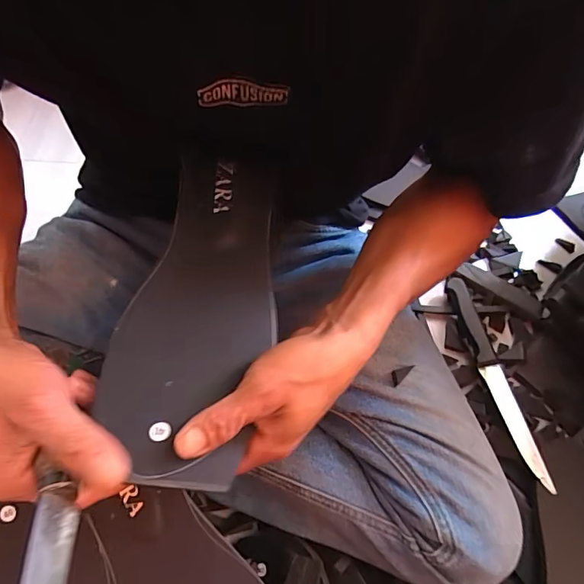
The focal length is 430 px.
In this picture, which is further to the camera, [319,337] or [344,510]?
[344,510]

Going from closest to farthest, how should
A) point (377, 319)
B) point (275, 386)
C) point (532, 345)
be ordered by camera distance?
point (275, 386) < point (377, 319) < point (532, 345)

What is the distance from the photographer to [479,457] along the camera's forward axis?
0.357 metres

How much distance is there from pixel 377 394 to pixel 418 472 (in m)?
0.070

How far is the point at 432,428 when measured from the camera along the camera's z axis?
36.4cm

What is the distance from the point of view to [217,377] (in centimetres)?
27.5

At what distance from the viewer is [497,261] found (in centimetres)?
61.4

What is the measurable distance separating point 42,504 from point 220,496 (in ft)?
0.801

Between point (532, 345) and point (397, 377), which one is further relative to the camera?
point (532, 345)

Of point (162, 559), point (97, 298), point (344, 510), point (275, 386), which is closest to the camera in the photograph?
point (275, 386)

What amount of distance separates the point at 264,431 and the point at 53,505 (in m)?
0.114

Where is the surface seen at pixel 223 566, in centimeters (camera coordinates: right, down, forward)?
(-5.1, 20.6, 32.5)

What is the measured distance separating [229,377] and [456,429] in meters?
0.210

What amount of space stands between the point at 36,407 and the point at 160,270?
111 mm

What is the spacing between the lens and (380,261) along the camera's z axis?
0.320 meters

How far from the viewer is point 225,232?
31.7 cm

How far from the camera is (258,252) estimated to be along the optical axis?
31.7cm

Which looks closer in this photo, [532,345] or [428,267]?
[428,267]

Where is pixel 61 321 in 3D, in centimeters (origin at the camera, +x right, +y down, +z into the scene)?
(-20.5, 2.6, 38.5)

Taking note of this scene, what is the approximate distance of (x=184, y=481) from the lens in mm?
250

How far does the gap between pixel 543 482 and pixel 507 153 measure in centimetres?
34.2

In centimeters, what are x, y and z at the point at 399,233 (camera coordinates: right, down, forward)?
(8.2, -4.5, 33.2)

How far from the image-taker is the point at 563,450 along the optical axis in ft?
1.585
